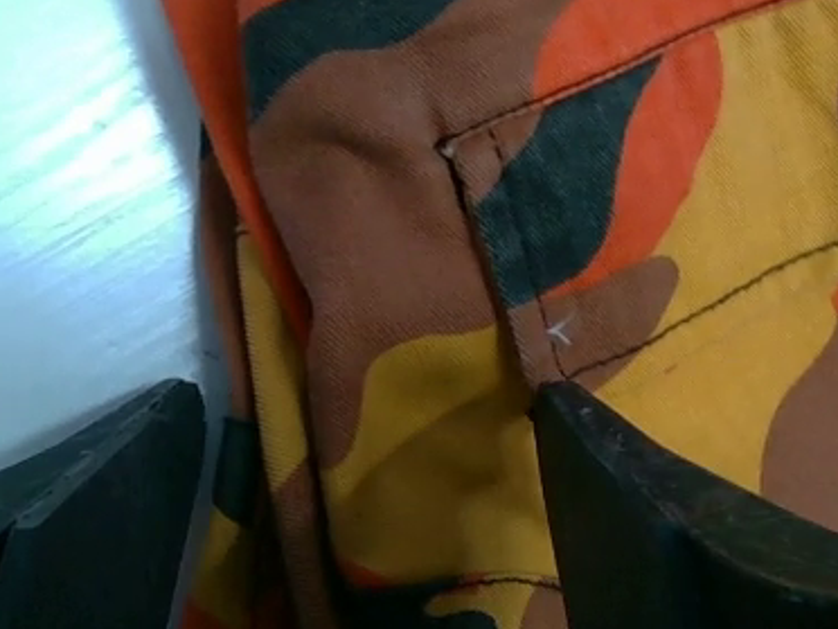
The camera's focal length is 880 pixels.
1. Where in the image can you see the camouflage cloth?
[683, 84]
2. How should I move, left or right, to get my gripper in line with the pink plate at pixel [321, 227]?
not found
